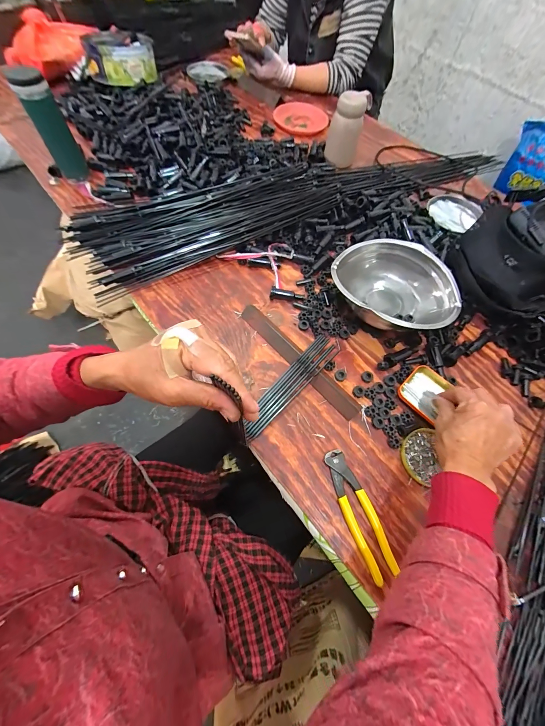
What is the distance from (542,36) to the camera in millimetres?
1148

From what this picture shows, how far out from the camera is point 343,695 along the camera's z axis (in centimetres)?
22.0

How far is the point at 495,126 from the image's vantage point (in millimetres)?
1401

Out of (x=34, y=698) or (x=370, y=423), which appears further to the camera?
(x=370, y=423)

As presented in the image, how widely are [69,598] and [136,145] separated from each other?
0.89 metres

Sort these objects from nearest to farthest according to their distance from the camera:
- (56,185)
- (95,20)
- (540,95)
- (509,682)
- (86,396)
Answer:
(86,396), (509,682), (56,185), (95,20), (540,95)

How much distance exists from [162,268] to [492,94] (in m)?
1.86

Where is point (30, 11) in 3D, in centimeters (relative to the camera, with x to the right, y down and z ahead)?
(-72.8, -106.1, 85.2)

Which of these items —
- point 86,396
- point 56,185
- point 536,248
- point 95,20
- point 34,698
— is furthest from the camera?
point 95,20

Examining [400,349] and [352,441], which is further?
[400,349]

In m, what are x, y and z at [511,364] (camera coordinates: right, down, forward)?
(0.434, 0.004, 0.514)

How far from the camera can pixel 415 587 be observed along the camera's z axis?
0.865ft

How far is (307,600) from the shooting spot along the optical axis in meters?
0.88

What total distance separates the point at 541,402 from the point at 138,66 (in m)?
1.31

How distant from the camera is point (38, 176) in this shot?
691mm

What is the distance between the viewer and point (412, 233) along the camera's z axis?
0.61m

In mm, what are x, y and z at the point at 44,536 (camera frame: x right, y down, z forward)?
(-185, 141, 230)

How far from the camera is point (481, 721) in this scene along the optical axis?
0.636 feet

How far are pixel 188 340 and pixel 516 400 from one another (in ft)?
1.83

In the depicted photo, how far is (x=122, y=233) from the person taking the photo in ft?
1.90

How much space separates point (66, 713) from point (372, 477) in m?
0.37

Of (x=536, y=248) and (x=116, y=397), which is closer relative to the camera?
(x=116, y=397)

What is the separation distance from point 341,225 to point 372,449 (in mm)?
481
